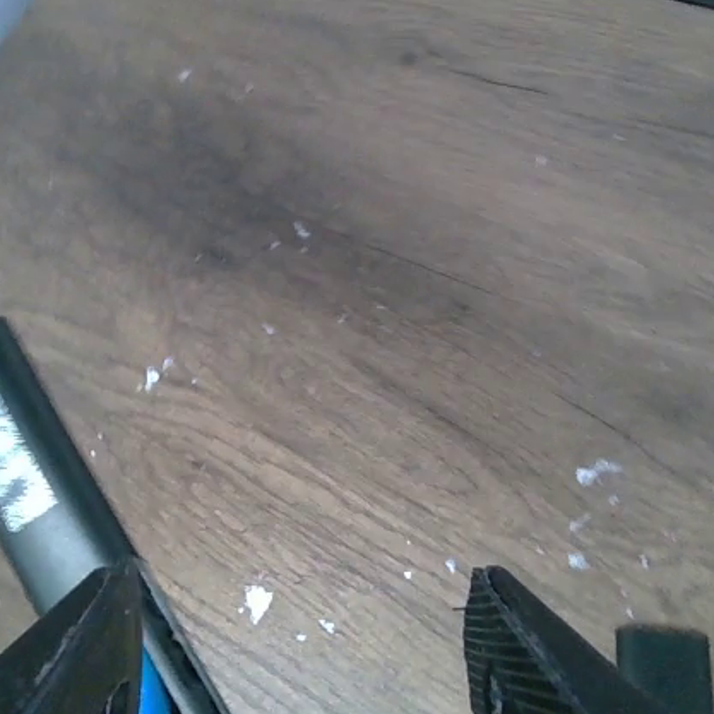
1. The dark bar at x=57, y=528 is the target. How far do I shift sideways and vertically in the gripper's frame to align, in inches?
Left by 3.2 in; down by 2.2 in.
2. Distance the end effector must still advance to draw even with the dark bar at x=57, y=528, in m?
Roughly 0.087 m.
